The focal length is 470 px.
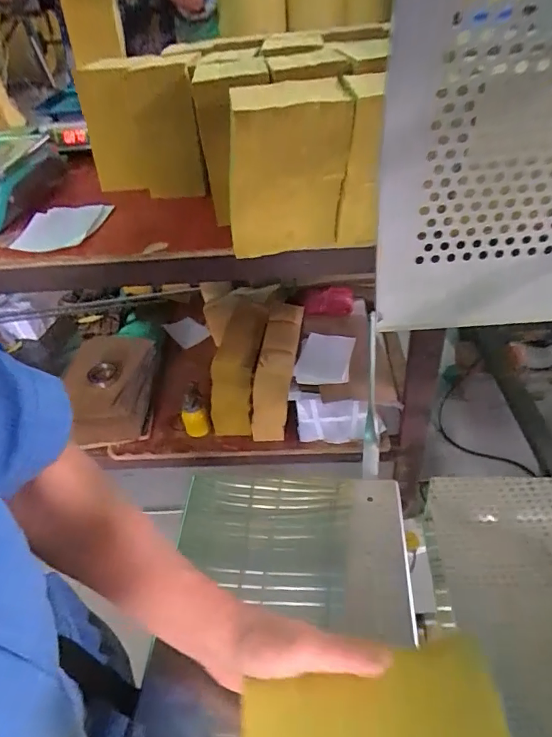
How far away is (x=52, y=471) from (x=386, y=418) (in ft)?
2.731

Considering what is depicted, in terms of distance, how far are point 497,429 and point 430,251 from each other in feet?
3.496

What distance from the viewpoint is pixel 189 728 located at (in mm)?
569

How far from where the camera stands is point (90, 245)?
804 mm

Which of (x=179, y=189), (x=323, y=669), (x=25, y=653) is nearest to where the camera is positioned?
(x=25, y=653)

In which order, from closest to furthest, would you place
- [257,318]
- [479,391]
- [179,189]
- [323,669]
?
[323,669] → [179,189] → [257,318] → [479,391]

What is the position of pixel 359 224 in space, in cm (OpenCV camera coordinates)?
(12.4, -21.3, 69.2)

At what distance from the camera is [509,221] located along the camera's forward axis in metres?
0.578

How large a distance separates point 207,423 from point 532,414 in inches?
47.00

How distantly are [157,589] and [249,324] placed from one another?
80.5cm

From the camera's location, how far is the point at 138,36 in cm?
122.8

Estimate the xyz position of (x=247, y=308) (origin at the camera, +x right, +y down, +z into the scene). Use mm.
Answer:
(-70, -148, 1158)

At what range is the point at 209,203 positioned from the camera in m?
0.838

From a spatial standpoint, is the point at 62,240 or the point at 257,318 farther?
the point at 257,318

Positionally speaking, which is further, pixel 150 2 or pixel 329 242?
pixel 150 2

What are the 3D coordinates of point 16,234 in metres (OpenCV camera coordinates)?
(-0.487, -0.252, 0.880)

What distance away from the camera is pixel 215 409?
43.61 inches

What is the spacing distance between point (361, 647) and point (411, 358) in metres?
0.709

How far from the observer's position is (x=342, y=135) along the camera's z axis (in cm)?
68.2

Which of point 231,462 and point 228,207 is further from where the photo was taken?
point 231,462

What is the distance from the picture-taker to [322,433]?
3.537ft

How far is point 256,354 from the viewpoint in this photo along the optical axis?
1036 mm

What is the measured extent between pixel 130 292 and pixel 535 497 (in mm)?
1222
